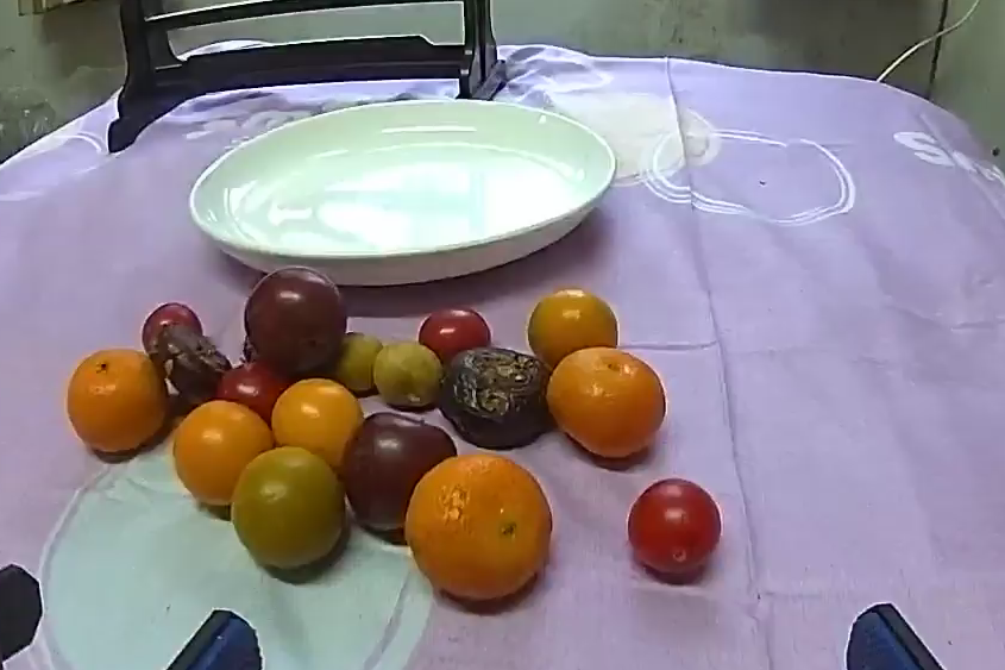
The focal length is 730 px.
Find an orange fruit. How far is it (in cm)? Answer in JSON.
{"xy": [477, 524], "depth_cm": 19.7}
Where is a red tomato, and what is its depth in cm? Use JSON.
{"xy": [674, 524], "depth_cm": 21.1}
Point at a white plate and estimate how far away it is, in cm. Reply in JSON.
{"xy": [377, 191], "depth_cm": 43.7}
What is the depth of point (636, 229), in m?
0.402
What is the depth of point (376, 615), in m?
0.212
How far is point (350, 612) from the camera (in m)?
0.211
